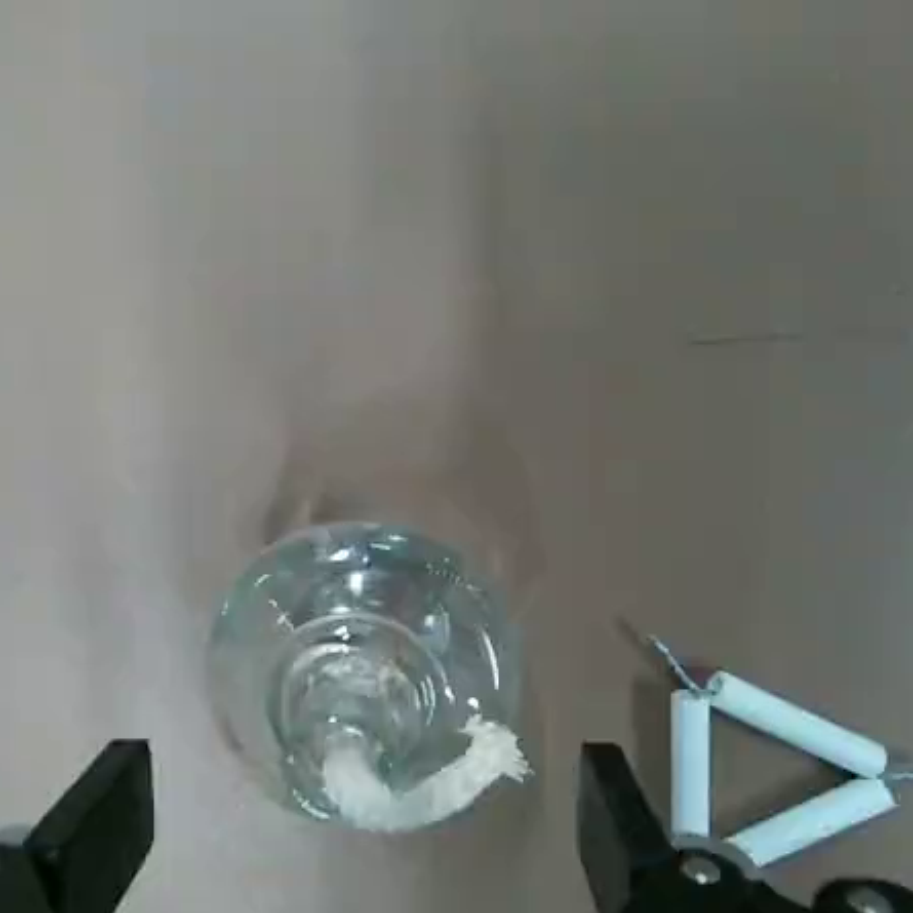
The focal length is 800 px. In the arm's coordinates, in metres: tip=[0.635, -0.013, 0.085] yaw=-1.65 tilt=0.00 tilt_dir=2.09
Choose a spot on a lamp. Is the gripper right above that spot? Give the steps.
Lamp: at (360, 669)
Where the gripper would land: (371, 753)
Offset right in the image: about -0.005 m
Offset up in the image: about 0.003 m
Image right, in the arm's axes = (cos(yaw), sin(yaw)) = (cos(-1.65), sin(-1.65)) = (-0.079, -0.997)
Image up, in the arm's axes = (-sin(yaw), cos(yaw)) = (0.997, -0.079)
Move = offset right * image right + offset up * image up = -0.005 * (-0.079, -0.997) + 0.003 * (0.997, -0.079) = (0.003, 0.005) m
New position = tip + move = (0.635, -0.013) + (0.003, 0.005) = (0.638, -0.008) m
Distance to move = sqrt(0.003^2 + 0.005^2) = 0.006 m
Lined up (within 0.02 m)? 0.006 < 0.02, so yes
